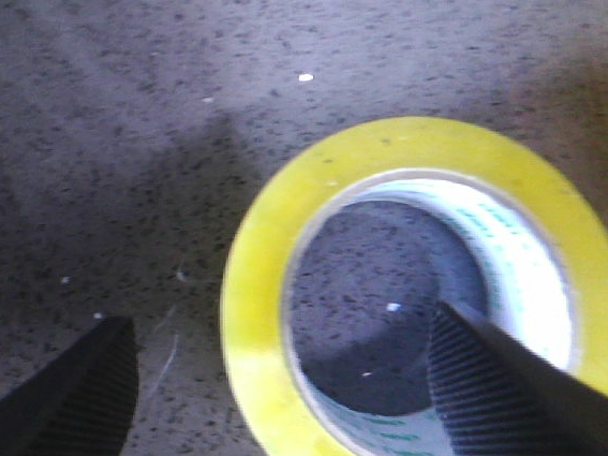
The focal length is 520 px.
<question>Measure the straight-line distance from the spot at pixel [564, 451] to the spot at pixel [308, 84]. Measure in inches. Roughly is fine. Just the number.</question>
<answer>6</answer>
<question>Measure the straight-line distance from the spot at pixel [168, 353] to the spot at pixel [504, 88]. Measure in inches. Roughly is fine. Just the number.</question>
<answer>6</answer>
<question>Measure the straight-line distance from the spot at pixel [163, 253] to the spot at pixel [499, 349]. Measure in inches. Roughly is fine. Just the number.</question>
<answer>5</answer>
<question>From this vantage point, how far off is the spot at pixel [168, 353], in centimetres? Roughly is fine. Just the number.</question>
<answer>18</answer>
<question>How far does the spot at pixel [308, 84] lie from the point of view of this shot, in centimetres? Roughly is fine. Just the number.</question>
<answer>20</answer>
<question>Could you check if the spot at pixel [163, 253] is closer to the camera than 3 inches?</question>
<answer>no</answer>
